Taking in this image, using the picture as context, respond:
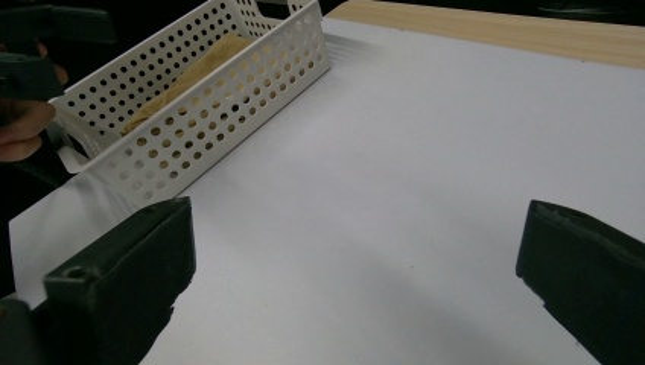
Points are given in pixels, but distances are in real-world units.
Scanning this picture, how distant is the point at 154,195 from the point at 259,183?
0.344 feet

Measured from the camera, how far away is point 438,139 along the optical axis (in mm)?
282

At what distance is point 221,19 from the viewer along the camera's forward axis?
483 mm

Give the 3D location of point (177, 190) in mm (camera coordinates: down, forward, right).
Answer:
(9, 337, -148)

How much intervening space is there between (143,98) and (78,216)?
0.18 metres

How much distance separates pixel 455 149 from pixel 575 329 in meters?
0.21

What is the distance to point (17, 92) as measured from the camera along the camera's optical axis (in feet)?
0.62

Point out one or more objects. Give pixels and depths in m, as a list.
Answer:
- basket (228,98): 0.332 m

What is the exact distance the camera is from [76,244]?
34.2 cm

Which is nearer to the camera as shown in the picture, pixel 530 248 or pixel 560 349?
pixel 530 248

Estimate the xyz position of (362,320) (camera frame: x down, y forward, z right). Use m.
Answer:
(0.086, 0.207, 0.026)

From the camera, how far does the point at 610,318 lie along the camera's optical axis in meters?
0.07

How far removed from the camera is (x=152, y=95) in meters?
0.46

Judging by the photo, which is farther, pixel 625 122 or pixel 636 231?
pixel 625 122

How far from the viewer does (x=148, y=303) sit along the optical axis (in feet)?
0.22

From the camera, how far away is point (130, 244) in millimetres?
64

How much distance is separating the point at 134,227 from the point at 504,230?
21.5 cm

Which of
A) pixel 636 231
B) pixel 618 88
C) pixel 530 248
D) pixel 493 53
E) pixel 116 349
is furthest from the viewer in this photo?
pixel 493 53
